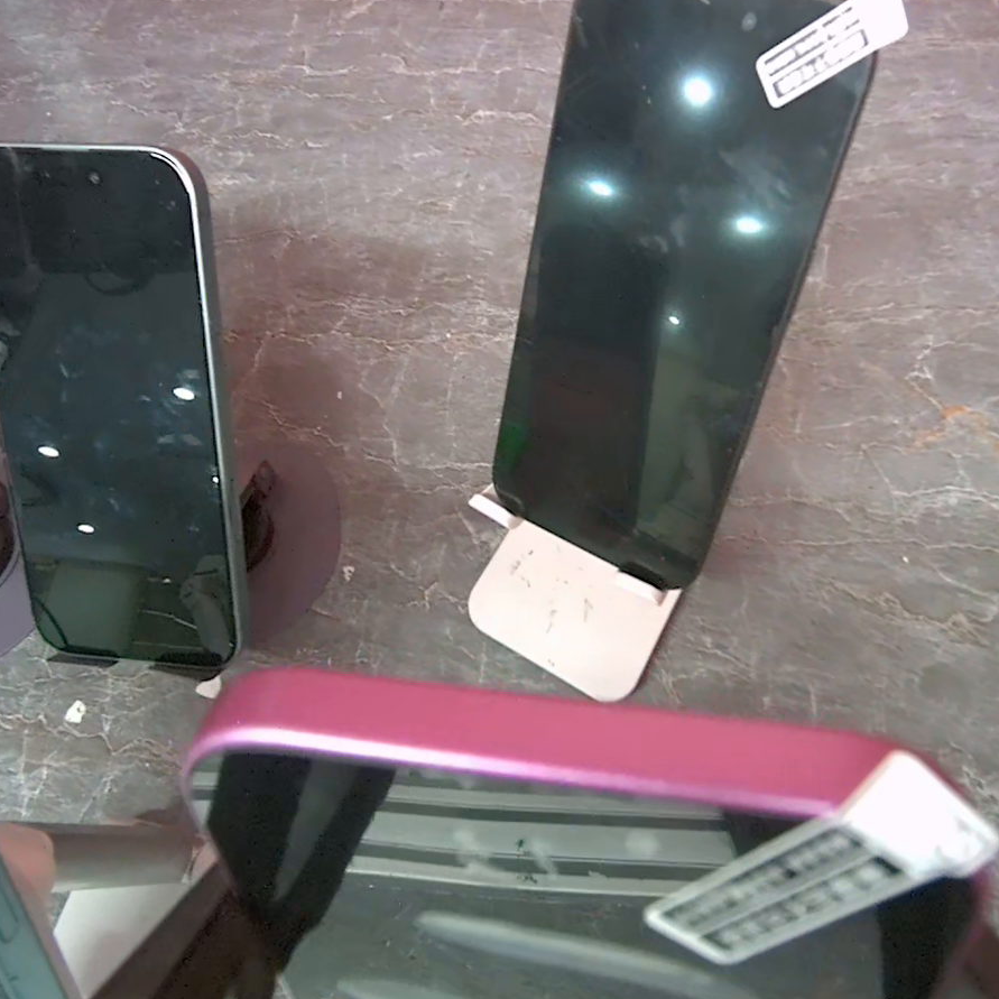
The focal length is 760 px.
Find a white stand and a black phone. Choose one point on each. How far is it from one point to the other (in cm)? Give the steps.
White stand: pixel (558, 606), depth ≈ 26.8 cm
Black phone: pixel (88, 222), depth ≈ 20.5 cm
Gap across the image ≈ 16.8 cm
Depth gap = 26.8 − 20.5 = 6.3 cm
Distance = √(gap across the image² + depth gap²) = √(16.8² + 6.3²) = 17.9 cm
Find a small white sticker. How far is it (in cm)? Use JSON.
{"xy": [865, 26], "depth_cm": 15.4}
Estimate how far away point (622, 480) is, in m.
0.218
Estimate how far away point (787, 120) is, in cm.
16.7
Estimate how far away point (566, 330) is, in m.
0.210
